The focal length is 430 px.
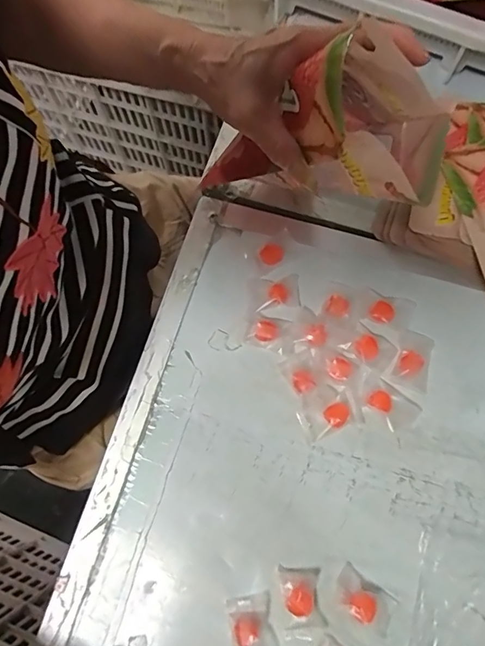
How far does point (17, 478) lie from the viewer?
1.047m

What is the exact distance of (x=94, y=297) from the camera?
36.0cm

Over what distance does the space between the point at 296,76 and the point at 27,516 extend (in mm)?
1114

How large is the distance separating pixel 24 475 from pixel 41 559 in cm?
22.6

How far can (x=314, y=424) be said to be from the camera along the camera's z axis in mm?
376

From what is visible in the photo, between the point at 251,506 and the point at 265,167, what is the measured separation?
0.271 metres

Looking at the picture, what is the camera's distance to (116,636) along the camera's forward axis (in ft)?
1.118

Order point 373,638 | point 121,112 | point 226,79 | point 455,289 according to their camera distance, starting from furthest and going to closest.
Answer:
1. point 121,112
2. point 455,289
3. point 373,638
4. point 226,79

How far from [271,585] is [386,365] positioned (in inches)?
8.20

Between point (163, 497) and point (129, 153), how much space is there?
0.872 meters

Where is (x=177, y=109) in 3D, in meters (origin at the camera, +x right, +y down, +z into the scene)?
(-0.125, -0.409, 0.841)

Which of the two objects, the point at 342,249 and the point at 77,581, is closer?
the point at 77,581

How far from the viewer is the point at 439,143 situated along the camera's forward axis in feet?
0.897

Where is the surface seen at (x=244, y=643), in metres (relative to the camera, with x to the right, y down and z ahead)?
(0.002, 0.242, 0.323)

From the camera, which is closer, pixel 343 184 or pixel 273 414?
pixel 273 414

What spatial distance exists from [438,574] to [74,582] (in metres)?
0.294

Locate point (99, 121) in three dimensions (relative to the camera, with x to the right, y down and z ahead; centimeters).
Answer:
(-30.5, -43.1, 94.2)

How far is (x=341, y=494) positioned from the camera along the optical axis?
0.365m

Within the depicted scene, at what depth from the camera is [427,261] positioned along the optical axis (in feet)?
1.366

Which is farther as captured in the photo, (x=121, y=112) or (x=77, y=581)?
(x=121, y=112)

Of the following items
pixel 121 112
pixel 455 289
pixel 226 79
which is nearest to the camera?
pixel 226 79

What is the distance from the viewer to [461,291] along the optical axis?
40.9 centimetres

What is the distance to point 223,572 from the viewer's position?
13.75 inches
